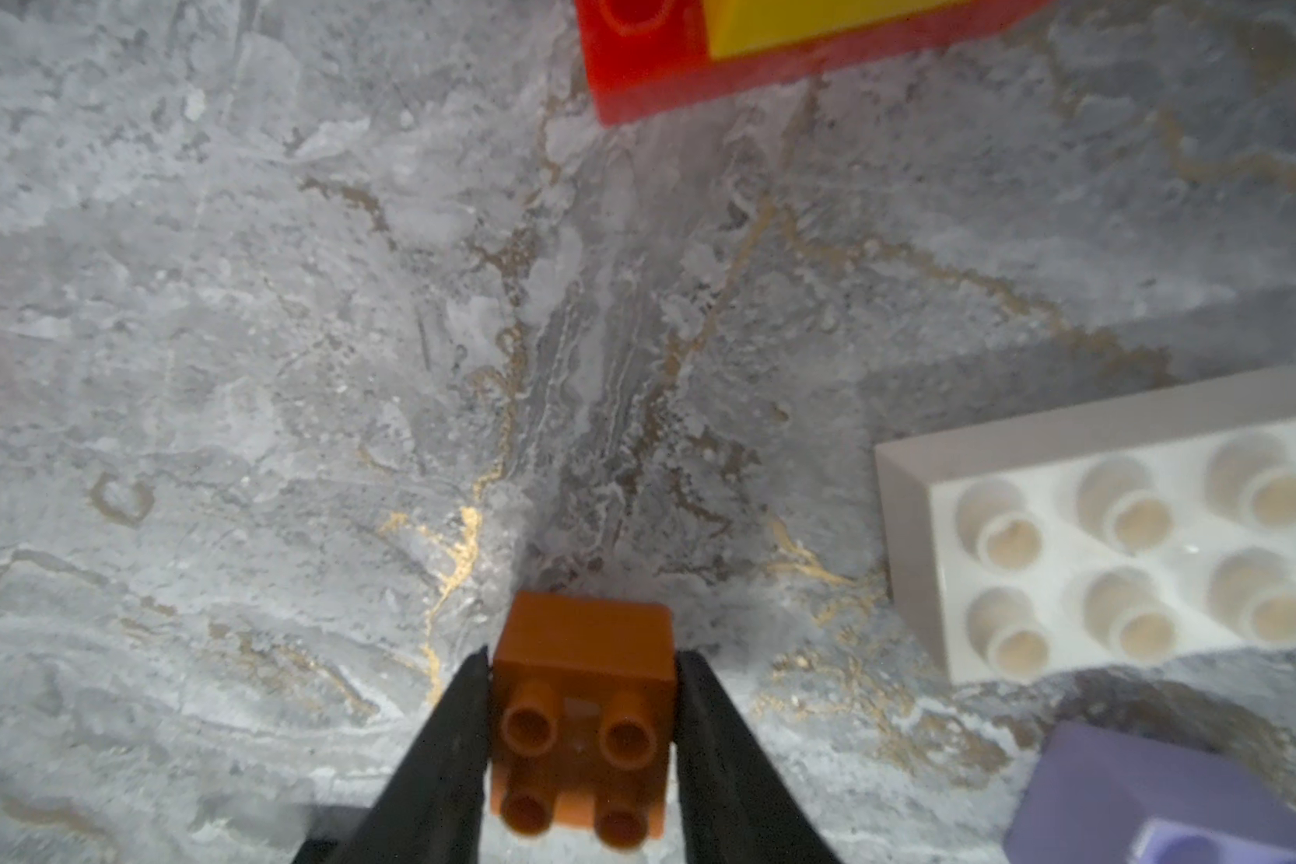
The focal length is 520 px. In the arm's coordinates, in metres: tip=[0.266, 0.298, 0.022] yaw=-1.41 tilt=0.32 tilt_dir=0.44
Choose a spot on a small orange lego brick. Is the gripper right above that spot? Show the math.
Small orange lego brick: pixel (581, 707)
Where the gripper would land: (592, 685)
Offset right in the picture ≈ -0.002 m
Offset up in the picture ≈ 0.002 m
Picture right, in the arm's axes = (cos(yaw), sin(yaw)) = (cos(-1.41), sin(-1.41)) = (0.160, -0.987)
Picture up, in the arm's axes = (-sin(yaw), cos(yaw)) = (0.987, 0.160)
Move = offset right × picture right + offset up × picture up = -0.002 × (0.160, -0.987) + 0.002 × (0.987, 0.160) = (0.002, 0.002) m
Target = tip + move = (0.266, 0.298) + (0.002, 0.002) = (0.268, 0.300) m
Distance to move = √(0.002² + 0.002²) = 0.003 m
Lined up (within 0.02 m)? 0.003 < 0.02, so yes
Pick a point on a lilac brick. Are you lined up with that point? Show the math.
Lilac brick: pixel (1157, 802)
Where the gripper would land: (592, 685)
Offset right in the picture ≈ 0.094 m
Offset up in the picture ≈ -0.011 m
Picture right, in the arm's axes = (cos(yaw), sin(yaw)) = (cos(-1.41), sin(-1.41)) = (0.160, -0.987)
Picture up, in the arm's axes = (-sin(yaw), cos(yaw)) = (0.987, 0.160)
Move = offset right × picture right + offset up × picture up = 0.094 × (0.160, -0.987) + (-0.011) × (0.987, 0.160) = (0.004, -0.095) m
Target = tip + move = (0.266, 0.298) + (0.004, -0.095) = (0.270, 0.203) m
Distance to move = √(0.004² + (-0.095)²) = 0.095 m
Lined up (within 0.02 m)? 0.095 ≥ 0.02, so no
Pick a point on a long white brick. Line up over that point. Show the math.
Long white brick: pixel (1126, 529)
Where the gripper would land: (592, 685)
Offset right in the picture ≈ 0.076 m
Offset up in the picture ≈ 0.035 m
Picture right, in the arm's axes = (cos(yaw), sin(yaw)) = (cos(-1.41), sin(-1.41)) = (0.160, -0.987)
Picture up, in the arm's axes = (-sin(yaw), cos(yaw)) = (0.987, 0.160)
Move = offset right × picture right + offset up × picture up = 0.076 × (0.160, -0.987) + 0.035 × (0.987, 0.160) = (0.047, -0.069) m
Target = tip + move = (0.266, 0.298) + (0.047, -0.069) = (0.313, 0.229) m
Distance to move = √(0.047² + (-0.069)²) = 0.083 m
Lined up before the move (within 0.02 m)? 0.083 ≥ 0.02, so no
